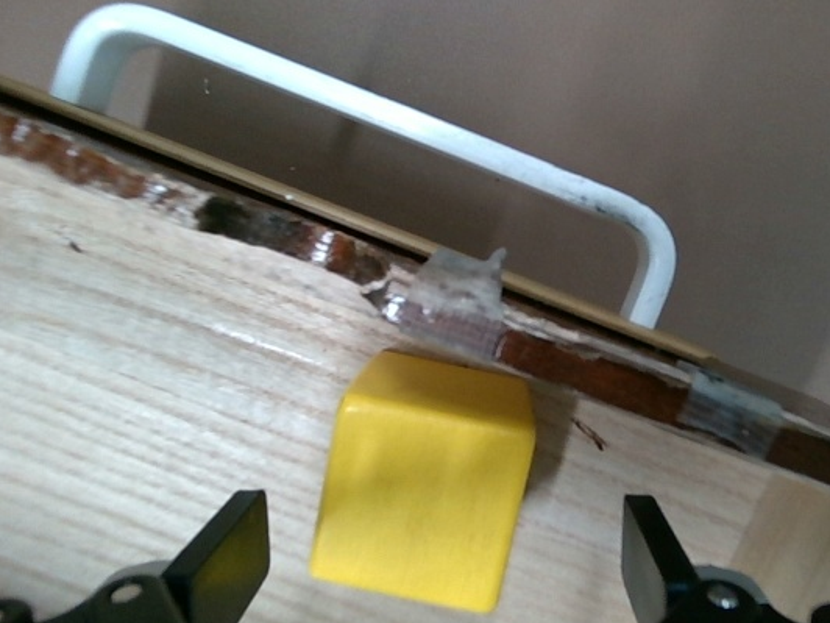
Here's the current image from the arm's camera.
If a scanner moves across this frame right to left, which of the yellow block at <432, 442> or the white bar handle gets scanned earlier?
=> the yellow block
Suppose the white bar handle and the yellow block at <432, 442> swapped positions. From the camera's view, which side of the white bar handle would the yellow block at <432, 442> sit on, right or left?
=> left
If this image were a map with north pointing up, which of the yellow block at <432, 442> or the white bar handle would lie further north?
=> the white bar handle
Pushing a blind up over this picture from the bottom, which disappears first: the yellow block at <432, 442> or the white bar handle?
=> the yellow block
